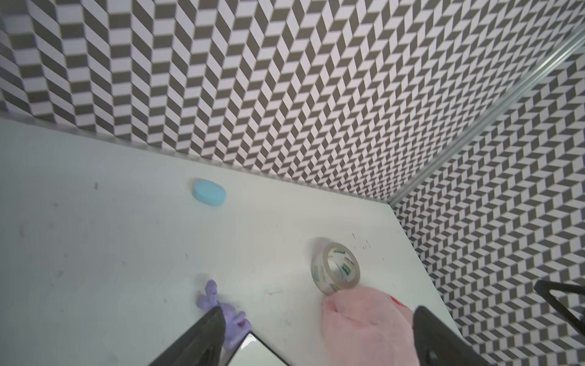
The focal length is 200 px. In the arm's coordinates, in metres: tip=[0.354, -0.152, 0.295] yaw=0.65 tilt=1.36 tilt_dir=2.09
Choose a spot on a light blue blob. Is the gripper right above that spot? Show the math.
Light blue blob: at (208, 192)
Going straight down, the gripper lands: below the image
Gap right in the image ≈ -0.089 m
Gap up in the image ≈ 0.269 m
Image right, in the arm's axes = (cos(yaw), sin(yaw)) = (cos(0.65), sin(0.65)) = (0.796, 0.605)
Image up, in the arm's axes = (-sin(yaw), cos(yaw)) = (-0.605, 0.796)
Move = gap right * image right + gap up * image up = -0.089 * (0.796, 0.605) + 0.269 * (-0.605, 0.796) = (-0.234, 0.160) m
Goal = tip + move = (0.354, -0.152) + (-0.234, 0.160) = (0.120, 0.008) m
Distance to move = sqrt((-0.234)^2 + 0.160^2) = 0.283 m
Lined up (within 0.02 m)? 0.283 >= 0.02, so no
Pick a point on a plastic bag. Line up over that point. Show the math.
Plastic bag: at (368, 336)
Going straight down, the gripper lands: below the image
Gap right in the image ≈ 0.209 m
Gap up in the image ≈ 0.071 m
Image right, in the arm's axes = (cos(yaw), sin(yaw)) = (cos(0.65), sin(0.65)) = (0.796, 0.605)
Image up, in the arm's axes = (-sin(yaw), cos(yaw)) = (-0.605, 0.796)
Move = gap right * image right + gap up * image up = 0.209 * (0.796, 0.605) + 0.071 * (-0.605, 0.796) = (0.123, 0.183) m
Goal = tip + move = (0.354, -0.152) + (0.123, 0.183) = (0.477, 0.031) m
Distance to move = sqrt(0.123^2 + 0.183^2) = 0.220 m
Lined up to begin with (within 0.02 m)? 0.220 >= 0.02, so no
